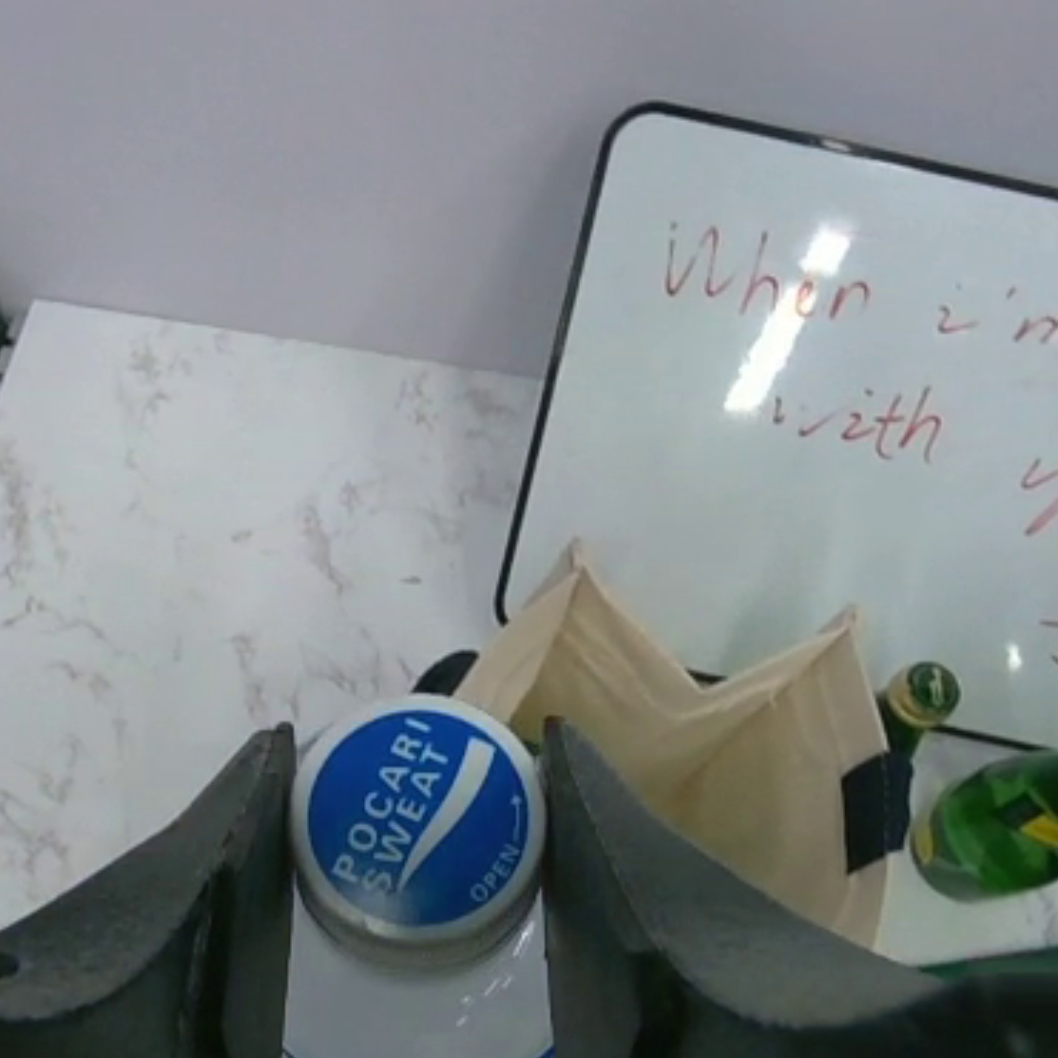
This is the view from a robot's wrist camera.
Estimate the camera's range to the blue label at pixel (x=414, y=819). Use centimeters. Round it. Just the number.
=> 13
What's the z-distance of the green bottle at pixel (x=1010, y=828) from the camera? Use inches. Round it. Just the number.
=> 22
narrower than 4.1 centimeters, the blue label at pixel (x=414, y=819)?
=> yes
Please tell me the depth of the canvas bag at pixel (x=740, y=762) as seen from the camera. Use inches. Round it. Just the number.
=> 20
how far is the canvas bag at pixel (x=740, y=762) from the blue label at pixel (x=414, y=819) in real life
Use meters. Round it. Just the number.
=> 0.42
